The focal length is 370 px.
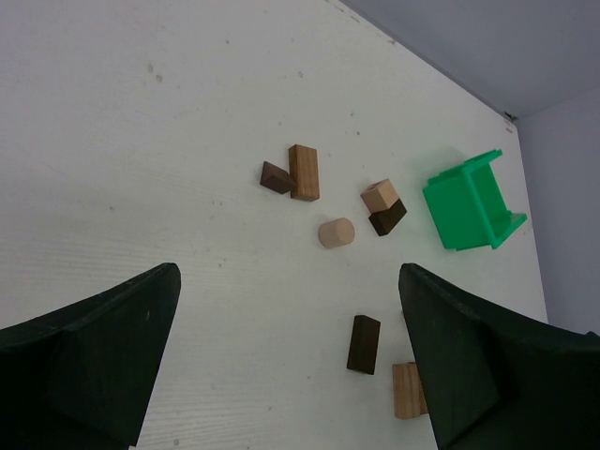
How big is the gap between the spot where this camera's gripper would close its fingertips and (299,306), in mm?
234

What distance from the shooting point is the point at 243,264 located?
34.5cm

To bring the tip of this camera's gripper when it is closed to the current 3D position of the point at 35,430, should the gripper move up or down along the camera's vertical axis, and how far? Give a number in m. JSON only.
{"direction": "down", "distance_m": 0.017}

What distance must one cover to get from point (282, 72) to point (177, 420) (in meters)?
0.372

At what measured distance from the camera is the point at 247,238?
1.160 feet

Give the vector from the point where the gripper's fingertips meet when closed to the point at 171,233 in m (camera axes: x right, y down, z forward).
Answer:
(-0.106, -0.019, 0.161)

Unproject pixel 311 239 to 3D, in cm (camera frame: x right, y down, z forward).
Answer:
(0.6, 1.3, 40.4)

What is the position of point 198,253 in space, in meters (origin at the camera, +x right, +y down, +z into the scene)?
(-0.094, 0.022, 0.320)

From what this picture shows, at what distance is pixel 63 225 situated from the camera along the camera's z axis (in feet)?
0.860

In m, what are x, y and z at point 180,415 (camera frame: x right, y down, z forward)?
(-0.098, 0.147, 0.283)

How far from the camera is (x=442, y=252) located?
21.90 inches

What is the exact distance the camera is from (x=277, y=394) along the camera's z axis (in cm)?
34.0

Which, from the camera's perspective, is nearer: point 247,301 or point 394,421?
point 247,301

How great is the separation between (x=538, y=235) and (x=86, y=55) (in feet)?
2.847

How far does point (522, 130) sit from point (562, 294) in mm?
392

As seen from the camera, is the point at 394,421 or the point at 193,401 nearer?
the point at 193,401

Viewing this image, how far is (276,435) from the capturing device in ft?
1.085

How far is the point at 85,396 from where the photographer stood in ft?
0.292

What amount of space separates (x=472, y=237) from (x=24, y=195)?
1.684 ft

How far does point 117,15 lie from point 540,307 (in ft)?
2.761

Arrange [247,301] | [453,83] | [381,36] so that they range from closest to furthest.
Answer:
[247,301] → [381,36] → [453,83]

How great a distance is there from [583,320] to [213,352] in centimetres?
74.6

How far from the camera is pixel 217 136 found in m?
0.357

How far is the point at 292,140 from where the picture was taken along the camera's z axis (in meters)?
0.416

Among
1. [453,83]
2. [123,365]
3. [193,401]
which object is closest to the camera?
[123,365]

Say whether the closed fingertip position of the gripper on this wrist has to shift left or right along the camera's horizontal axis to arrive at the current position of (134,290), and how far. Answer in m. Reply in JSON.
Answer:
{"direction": "left", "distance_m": 0.046}
